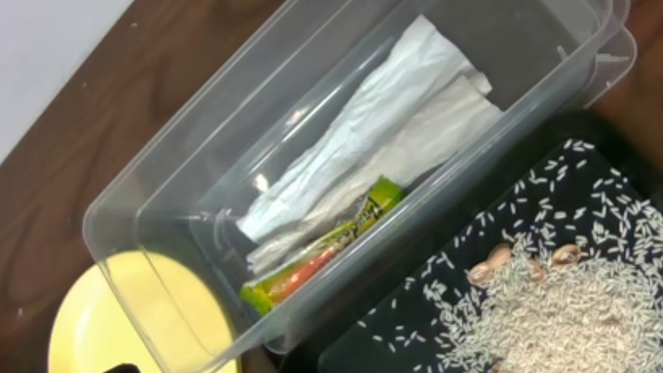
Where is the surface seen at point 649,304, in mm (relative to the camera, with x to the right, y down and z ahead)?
(191, 70, 290)

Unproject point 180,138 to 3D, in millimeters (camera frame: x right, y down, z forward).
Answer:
(-91, -29, 340)

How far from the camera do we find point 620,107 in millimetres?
310

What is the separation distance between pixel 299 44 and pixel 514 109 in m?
0.162

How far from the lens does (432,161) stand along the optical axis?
0.337 metres

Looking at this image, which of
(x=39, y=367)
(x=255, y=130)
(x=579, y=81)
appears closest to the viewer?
(x=579, y=81)

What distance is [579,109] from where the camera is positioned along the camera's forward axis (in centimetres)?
31.8

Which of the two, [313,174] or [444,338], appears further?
[313,174]

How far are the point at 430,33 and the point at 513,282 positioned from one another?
0.565 feet

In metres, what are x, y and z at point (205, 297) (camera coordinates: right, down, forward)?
(-0.085, 0.077, 0.371)

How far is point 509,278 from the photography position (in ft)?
1.072

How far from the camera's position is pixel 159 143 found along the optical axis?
0.330m

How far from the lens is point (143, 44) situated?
0.480 m

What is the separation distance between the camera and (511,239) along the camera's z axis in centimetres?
32.9

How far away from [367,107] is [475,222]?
0.108 m

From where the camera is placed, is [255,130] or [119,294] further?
[255,130]

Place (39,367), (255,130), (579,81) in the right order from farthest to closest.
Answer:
(39,367)
(255,130)
(579,81)

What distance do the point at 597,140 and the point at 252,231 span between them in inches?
9.50

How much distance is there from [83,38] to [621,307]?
1.564 feet

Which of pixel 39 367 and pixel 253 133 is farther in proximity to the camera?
pixel 39 367

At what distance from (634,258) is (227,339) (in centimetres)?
26.8

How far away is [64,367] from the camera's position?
473 mm

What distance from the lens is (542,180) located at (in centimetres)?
32.5
